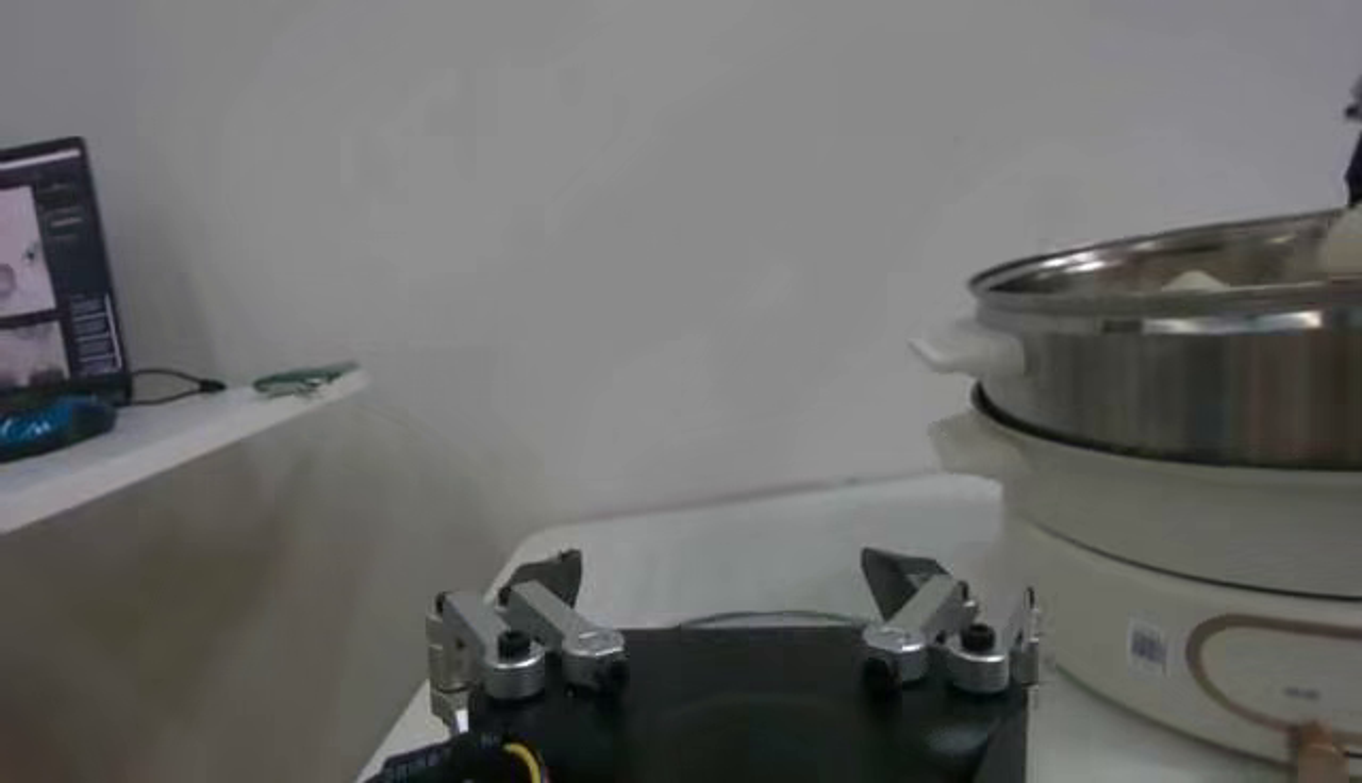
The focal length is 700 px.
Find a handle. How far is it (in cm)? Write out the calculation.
Location: (967, 350)
Edge pixels: (914, 348), (1022, 348)
Apparent span = 1022 − 914 = 108 px
Real span ≈ 5.6 cm
Depth = focal length × real span ÷ apparent span = 700 × 5.6 ÷ 108 = 36.3 cm
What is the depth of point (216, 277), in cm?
73.2
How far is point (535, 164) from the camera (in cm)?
68.2
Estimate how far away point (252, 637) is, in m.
0.82
